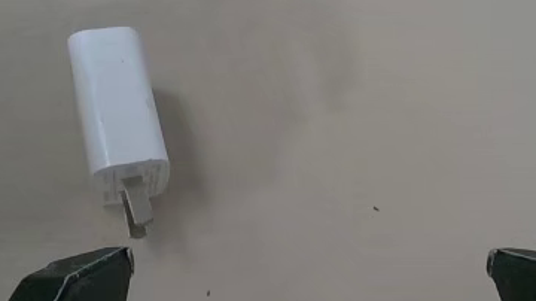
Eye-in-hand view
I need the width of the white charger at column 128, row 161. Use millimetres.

About 22 mm.

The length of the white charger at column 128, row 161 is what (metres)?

About 0.066 m.

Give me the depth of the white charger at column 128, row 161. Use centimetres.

About 17.1 cm.

